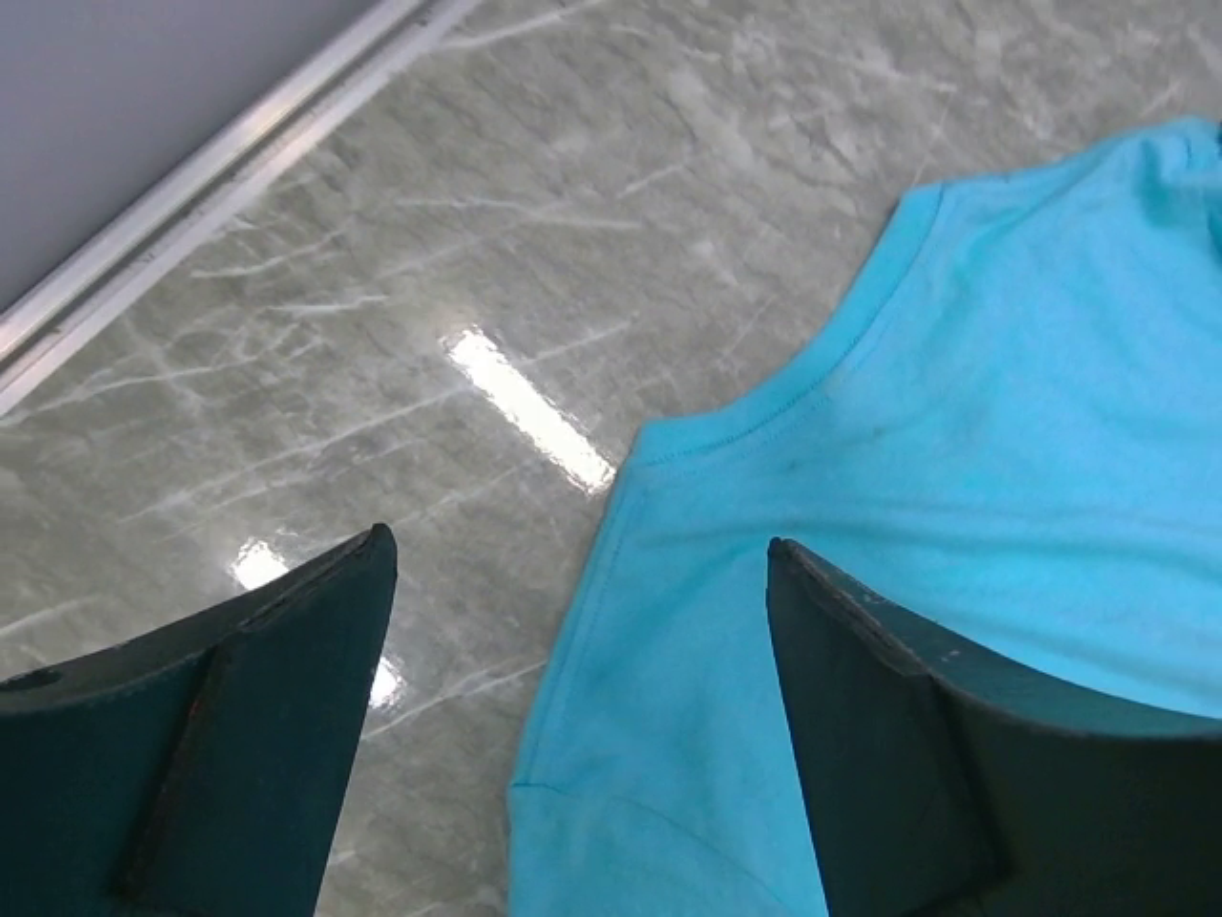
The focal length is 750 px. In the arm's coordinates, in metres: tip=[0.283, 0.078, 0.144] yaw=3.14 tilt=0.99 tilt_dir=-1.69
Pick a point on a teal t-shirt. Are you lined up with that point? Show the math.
Teal t-shirt: pixel (990, 440)
Going straight down, the gripper lands at: (532, 545)
Offset right in the image: about 0.188 m
Offset up in the image: about 0.044 m
Image right, in the arm's axes = (cos(yaw), sin(yaw)) = (cos(3.14), sin(3.14)) = (-1.000, 0.002)
Image up, in the arm's axes = (-sin(yaw), cos(yaw)) = (-0.002, -1.000)
Move = offset right * image right + offset up * image up = 0.188 * (-1.000, 0.002) + 0.044 * (-0.002, -1.000) = (-0.188, -0.044) m
New position = tip + move = (0.283, 0.078) + (-0.188, -0.044) = (0.095, 0.034) m
Distance to move = sqrt((-0.188)^2 + (-0.044)^2) = 0.193 m
Lined up (within 0.02 m)? 0.193 >= 0.02, so no
